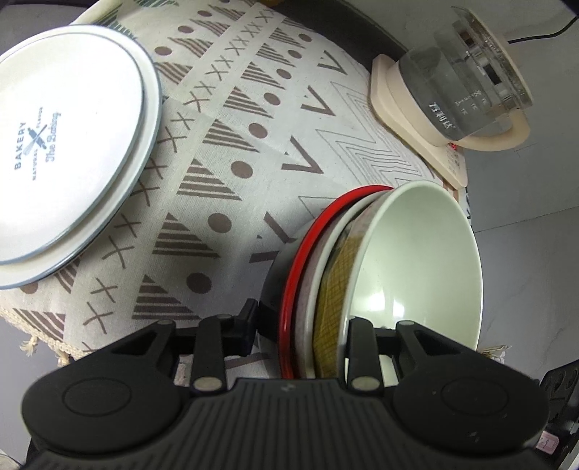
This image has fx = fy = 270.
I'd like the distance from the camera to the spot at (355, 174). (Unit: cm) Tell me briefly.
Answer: Somewhere near 25.9 cm.
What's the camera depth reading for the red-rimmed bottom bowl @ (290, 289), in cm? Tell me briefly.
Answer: 11.1 cm, roughly.
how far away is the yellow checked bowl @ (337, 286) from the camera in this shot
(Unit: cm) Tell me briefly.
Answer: Close to 9.9 cm.
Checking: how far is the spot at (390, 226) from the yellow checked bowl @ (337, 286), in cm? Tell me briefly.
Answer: ~9.9 cm
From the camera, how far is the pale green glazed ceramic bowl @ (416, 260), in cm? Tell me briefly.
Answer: 18.8 cm from the camera.
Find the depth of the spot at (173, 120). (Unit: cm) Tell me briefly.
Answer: Looks like 18.1 cm.
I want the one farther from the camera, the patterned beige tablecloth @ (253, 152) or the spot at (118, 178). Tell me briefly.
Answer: The patterned beige tablecloth @ (253, 152) is more distant.
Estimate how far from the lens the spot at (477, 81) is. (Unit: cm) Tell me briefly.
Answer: It's 20.1 cm away.
